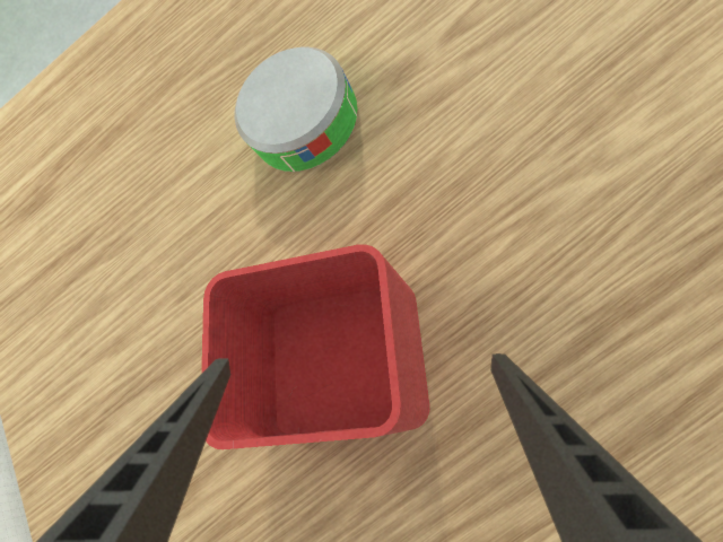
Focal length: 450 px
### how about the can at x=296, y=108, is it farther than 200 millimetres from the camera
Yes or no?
Yes.

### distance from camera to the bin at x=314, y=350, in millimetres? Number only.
286

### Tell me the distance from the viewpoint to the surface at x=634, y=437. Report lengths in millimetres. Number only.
224

